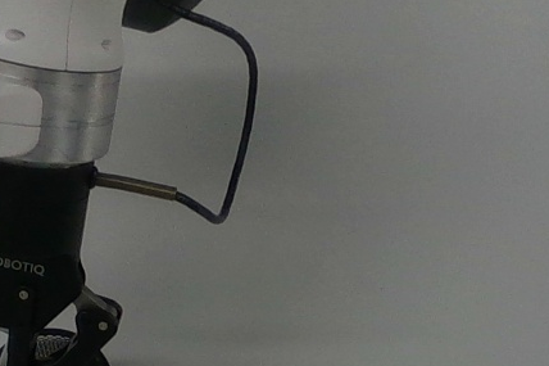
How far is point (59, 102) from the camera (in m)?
0.55
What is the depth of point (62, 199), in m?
0.58
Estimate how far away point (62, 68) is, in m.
0.55
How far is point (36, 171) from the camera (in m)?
0.58
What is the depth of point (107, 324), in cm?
62.2
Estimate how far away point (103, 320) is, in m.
0.62
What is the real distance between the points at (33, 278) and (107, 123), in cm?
9.5
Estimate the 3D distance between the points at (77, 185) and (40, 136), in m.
0.04
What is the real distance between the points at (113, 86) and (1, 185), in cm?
7.5
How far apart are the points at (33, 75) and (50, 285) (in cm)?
12.3
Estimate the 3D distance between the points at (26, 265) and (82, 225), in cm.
3.8
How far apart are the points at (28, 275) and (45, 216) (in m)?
0.05
